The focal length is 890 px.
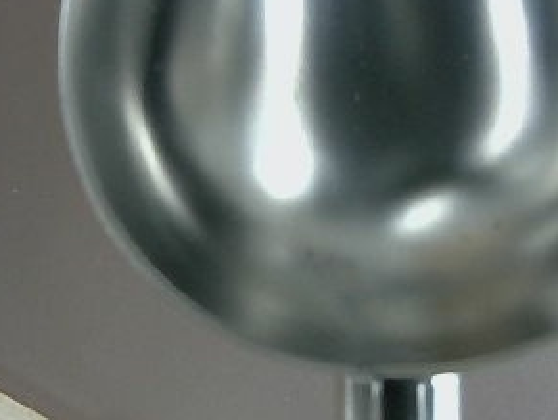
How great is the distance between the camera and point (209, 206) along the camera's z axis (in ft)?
0.450

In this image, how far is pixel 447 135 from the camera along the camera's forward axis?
0.445 ft

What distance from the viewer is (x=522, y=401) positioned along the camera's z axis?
42.2cm

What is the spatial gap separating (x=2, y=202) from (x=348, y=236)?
0.875ft

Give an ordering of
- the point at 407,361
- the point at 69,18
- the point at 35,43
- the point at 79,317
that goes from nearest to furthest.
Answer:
the point at 407,361, the point at 69,18, the point at 35,43, the point at 79,317

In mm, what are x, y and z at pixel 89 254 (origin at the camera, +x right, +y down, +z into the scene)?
(-80, 19, 378)

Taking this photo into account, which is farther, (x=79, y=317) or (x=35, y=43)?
(x=79, y=317)

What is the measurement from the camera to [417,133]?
135 millimetres

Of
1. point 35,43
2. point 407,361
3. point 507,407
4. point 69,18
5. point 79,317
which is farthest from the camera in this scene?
point 507,407

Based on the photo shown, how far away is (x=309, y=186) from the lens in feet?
0.439

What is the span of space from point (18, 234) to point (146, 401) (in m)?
0.093

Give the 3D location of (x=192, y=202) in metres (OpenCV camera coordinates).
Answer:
(-0.013, -0.001, 0.138)

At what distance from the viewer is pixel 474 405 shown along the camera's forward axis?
0.418m

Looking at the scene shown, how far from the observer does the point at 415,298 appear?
0.131 m

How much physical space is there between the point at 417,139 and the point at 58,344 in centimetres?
28.5

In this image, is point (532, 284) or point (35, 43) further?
point (35, 43)

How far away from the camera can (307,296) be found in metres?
0.132

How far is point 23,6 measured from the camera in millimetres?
352

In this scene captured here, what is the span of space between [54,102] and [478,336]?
0.265 meters

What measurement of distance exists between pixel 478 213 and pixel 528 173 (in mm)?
11

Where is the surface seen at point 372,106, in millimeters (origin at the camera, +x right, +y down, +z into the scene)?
(14, -16, 134)

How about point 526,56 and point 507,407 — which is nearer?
point 526,56
